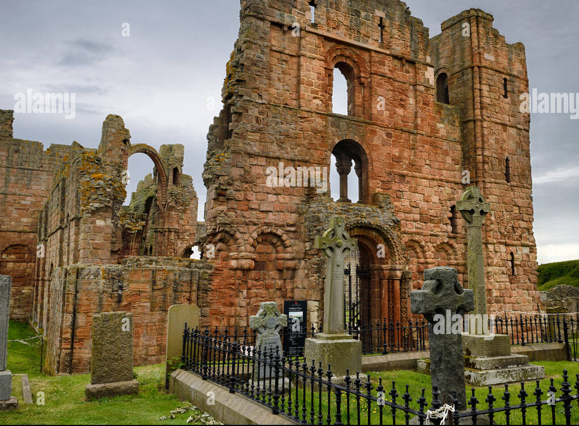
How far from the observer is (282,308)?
1456 centimetres

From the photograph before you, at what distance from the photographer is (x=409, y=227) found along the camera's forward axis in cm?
1791

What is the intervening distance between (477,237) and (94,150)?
12.2 m

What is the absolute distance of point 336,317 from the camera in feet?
33.5

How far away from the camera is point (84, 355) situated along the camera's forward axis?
1148 centimetres

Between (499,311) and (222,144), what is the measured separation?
13.1 meters

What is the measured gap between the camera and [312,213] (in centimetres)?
1507

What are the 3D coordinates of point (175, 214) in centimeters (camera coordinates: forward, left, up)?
(2393, 580, -5)

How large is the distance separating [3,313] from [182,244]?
16409mm

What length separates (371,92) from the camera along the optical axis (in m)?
17.8

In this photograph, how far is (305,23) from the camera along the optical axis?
54.6 feet

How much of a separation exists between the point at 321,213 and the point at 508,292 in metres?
10.3

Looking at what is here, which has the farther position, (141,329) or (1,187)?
(1,187)

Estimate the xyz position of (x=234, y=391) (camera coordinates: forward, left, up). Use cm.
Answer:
(716, 83, -270)

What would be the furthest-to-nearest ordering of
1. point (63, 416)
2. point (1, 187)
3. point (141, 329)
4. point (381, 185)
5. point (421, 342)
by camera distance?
point (1, 187), point (381, 185), point (421, 342), point (141, 329), point (63, 416)

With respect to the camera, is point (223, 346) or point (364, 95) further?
point (364, 95)

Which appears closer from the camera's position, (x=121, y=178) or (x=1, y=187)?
(x=121, y=178)

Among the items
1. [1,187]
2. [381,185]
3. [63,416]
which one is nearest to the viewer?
[63,416]

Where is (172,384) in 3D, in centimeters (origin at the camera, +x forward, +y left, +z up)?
(893, 221, -323)

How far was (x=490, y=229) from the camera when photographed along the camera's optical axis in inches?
781

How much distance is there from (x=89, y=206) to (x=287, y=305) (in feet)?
23.3

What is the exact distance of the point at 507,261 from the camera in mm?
20025

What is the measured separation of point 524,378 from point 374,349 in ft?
20.1
